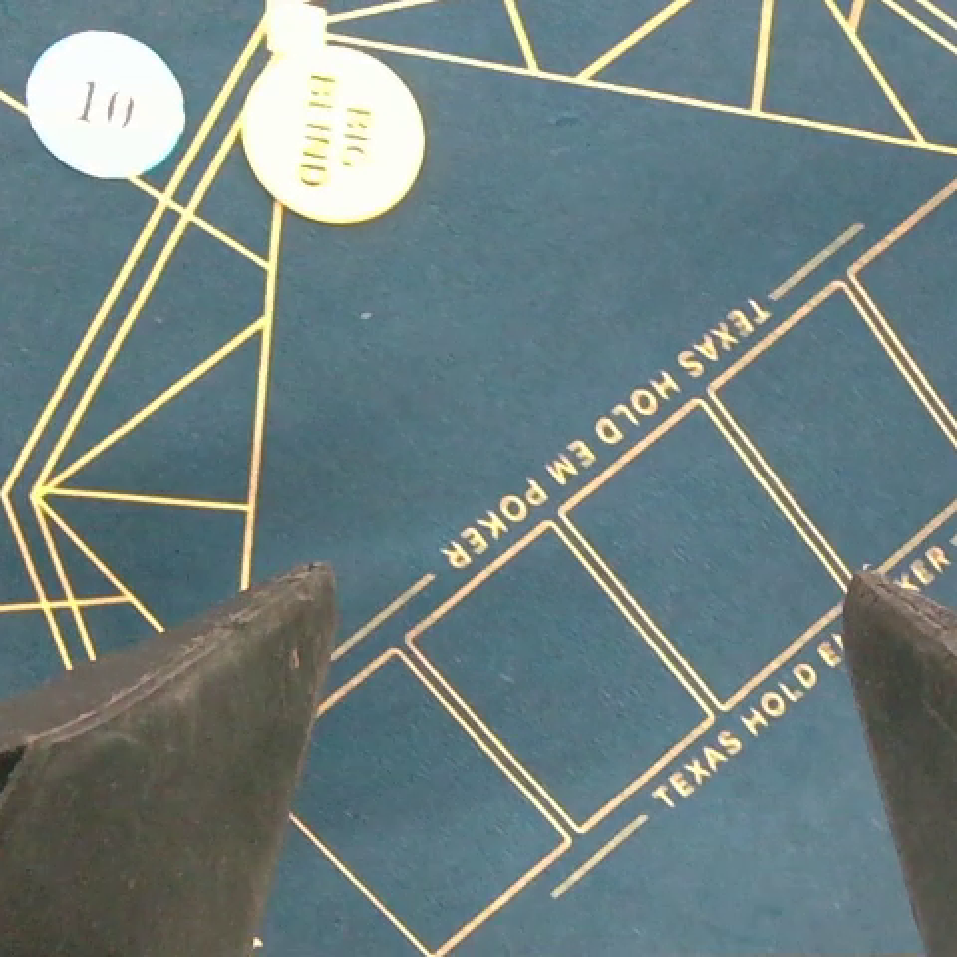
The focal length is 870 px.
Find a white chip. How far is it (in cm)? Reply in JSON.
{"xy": [106, 98], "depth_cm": 24.4}
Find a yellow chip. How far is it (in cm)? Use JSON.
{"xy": [335, 130], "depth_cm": 25.4}
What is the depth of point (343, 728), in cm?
27.0
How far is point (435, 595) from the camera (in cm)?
27.2
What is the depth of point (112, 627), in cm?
25.5
